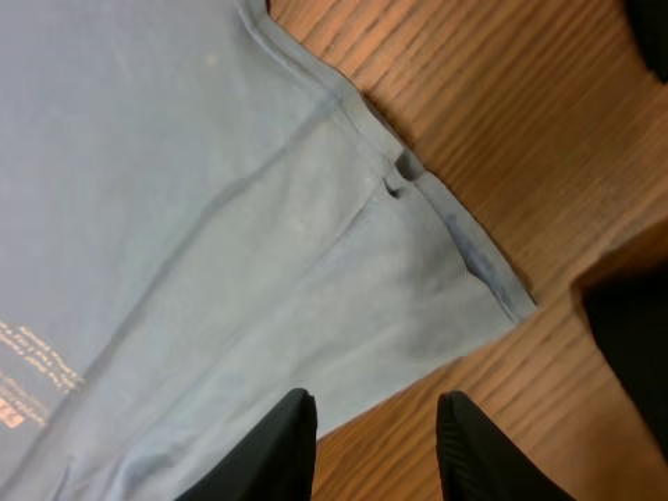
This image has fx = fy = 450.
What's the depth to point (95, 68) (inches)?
8.9 inches
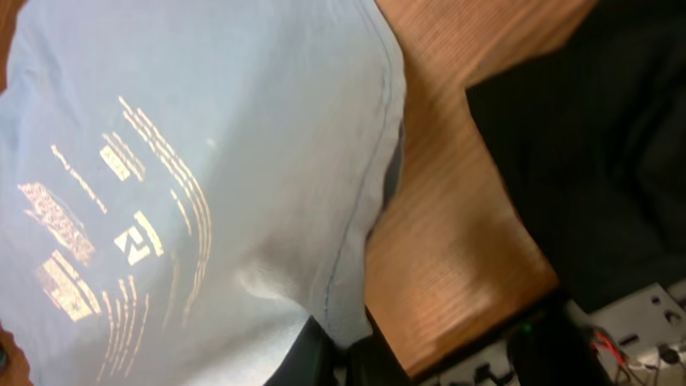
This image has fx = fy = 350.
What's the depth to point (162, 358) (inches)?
18.1 inches
